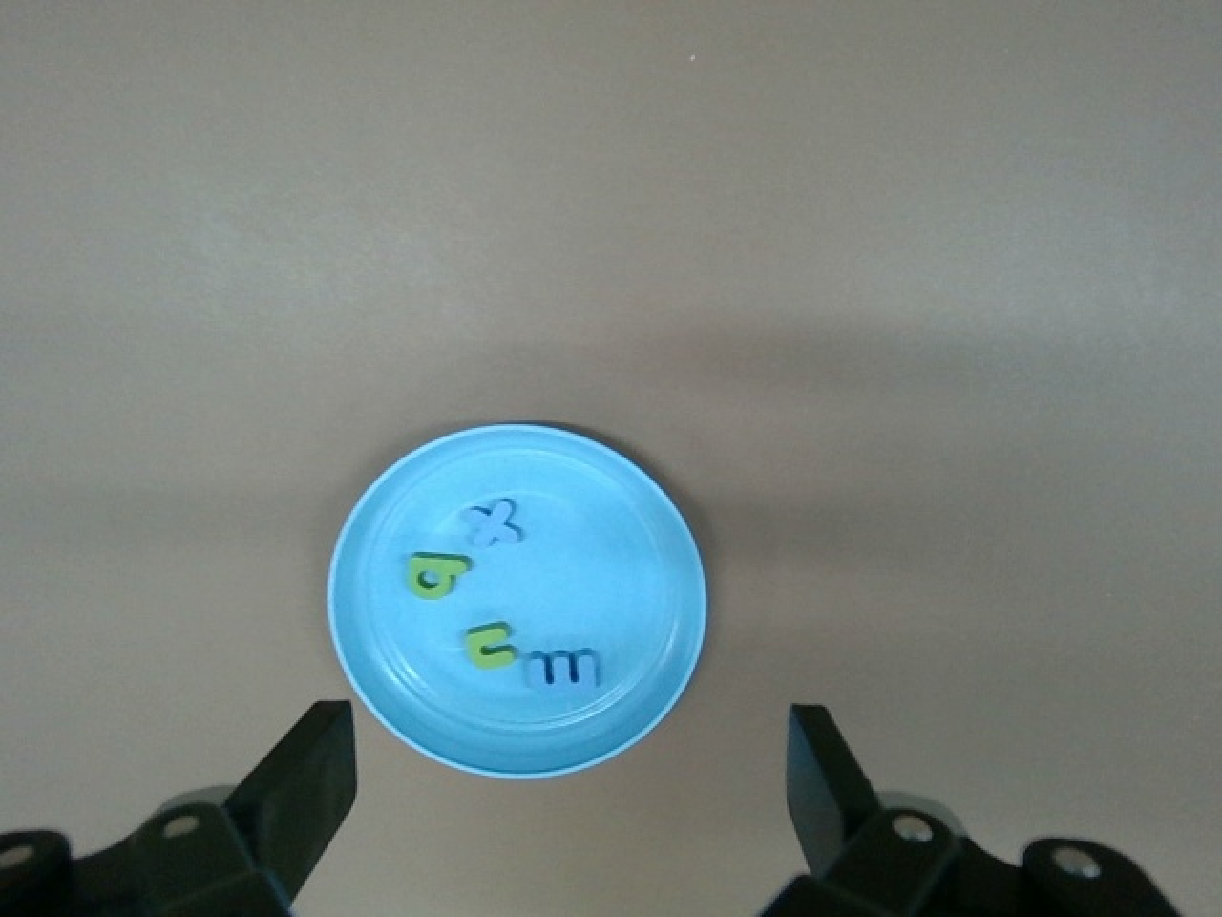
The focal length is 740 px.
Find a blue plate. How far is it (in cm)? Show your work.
Position in the image: (516, 597)
Opposite edges: (329, 600), (705, 600)
Span in pixels = 705 − 329 = 376 px
Physical span ≈ 19.8 cm
Distance = focal length × physical span ÷ span in pixels = 740 × 19.8 ÷ 376 = 39.0 cm
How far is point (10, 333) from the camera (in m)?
0.377
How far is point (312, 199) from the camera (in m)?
0.369
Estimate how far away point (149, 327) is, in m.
0.379
